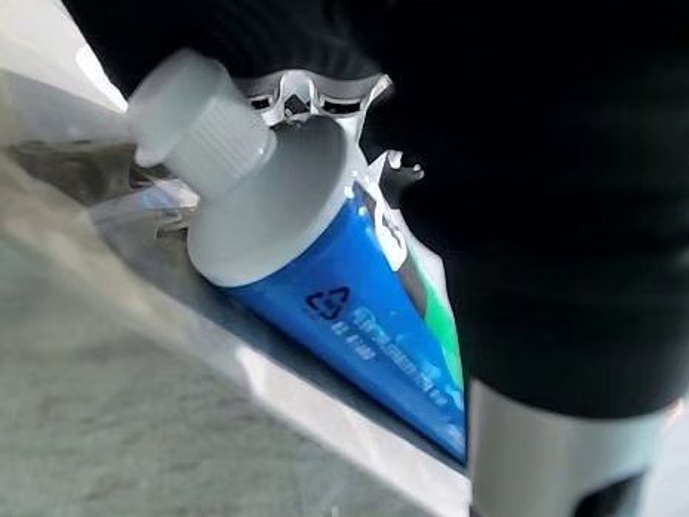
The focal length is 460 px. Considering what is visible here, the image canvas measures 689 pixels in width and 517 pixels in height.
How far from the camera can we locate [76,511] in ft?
0.415

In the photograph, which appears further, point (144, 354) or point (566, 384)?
point (144, 354)

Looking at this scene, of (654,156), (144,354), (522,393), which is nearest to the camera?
(654,156)

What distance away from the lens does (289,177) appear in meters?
0.109

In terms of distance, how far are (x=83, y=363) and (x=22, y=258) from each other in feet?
0.098

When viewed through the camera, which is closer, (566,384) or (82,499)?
(566,384)

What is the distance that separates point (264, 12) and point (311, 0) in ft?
0.033

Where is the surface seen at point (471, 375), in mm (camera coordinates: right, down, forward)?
(23, 22, 86)

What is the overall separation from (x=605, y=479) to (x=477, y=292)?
0.043 meters

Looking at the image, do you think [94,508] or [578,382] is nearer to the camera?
[578,382]

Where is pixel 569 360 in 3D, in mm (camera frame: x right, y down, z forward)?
(33, 15, 70)

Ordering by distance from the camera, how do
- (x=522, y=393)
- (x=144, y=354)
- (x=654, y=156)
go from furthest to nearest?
(x=144, y=354)
(x=522, y=393)
(x=654, y=156)

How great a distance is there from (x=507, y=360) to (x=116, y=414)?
0.322ft

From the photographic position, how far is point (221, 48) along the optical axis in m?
0.092

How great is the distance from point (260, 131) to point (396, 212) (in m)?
0.037

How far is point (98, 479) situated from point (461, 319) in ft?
0.369

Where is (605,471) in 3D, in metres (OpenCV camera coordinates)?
(0.044, 0.036, 0.081)

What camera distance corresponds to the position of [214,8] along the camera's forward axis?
0.079 metres

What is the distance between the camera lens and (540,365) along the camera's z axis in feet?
0.238

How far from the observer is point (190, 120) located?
0.095m

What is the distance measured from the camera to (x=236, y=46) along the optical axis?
92 mm

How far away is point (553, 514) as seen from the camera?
0.282 feet

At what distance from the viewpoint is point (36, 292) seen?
0.312 feet
